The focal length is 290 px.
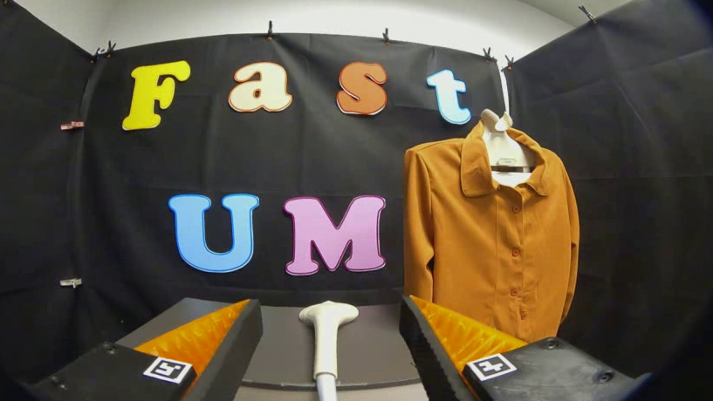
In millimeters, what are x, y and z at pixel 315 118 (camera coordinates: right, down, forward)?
(-142, -332, 958)

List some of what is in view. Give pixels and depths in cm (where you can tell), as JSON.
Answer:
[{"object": "black cloth wall", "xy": [30, 205]}, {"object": "pale hanger", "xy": [504, 148]}, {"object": "grey counter", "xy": [369, 353], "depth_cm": 39.8}, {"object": "long-sleeved shirt", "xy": [493, 241], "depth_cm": 46.8}]

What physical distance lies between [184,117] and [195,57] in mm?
307

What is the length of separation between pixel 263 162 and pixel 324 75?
45.2 cm

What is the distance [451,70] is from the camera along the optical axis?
3.721 feet

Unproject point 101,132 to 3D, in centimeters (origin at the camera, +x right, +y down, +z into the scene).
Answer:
(-97.2, -27.9, 73.9)

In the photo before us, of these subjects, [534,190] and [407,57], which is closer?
[534,190]

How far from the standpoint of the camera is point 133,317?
73.6cm

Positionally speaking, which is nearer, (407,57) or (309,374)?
(309,374)

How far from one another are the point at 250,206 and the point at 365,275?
47.6cm

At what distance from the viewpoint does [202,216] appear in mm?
844

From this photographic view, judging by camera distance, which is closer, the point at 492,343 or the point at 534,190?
the point at 492,343

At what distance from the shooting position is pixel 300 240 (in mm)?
921

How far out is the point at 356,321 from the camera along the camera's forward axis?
511mm

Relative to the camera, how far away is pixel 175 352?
0.078 metres

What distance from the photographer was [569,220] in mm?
495

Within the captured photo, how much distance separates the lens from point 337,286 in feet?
3.079

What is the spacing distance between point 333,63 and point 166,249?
1007 mm
